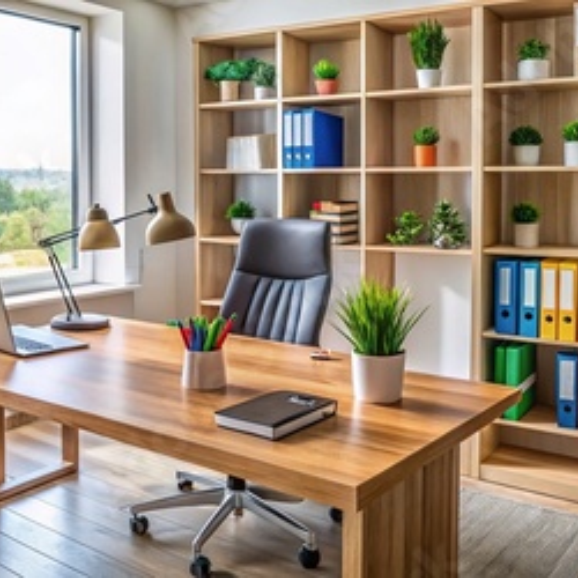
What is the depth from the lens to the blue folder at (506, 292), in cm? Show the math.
Edges: (506, 258), (506, 334)
True size across the view ≈ 30.2 cm
Size in the image = 334 − 258 = 76 px
Focal length ≈ 840 px
Distance from the camera = focal length × true size ÷ size in the image = 840 × 30.2 ÷ 76 = 333.8 cm
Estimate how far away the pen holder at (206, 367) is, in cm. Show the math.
Edges: (182, 369), (226, 369)
True size across the view ≈ 11.2 cm
Size in the image = 226 − 182 = 44 px
Distance from the camera = focal length × true size ÷ size in the image = 840 × 11.2 ÷ 44 = 213.8 cm
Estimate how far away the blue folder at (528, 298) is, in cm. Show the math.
Edges: (530, 259), (527, 337)
True size across the view ≈ 30.5 cm
Size in the image = √((530 − 527)² + (337 − 259)²) = 78 px
Distance from the camera = focal length × true size ÷ size in the image = 840 × 30.5 ÷ 78 = 328.5 cm
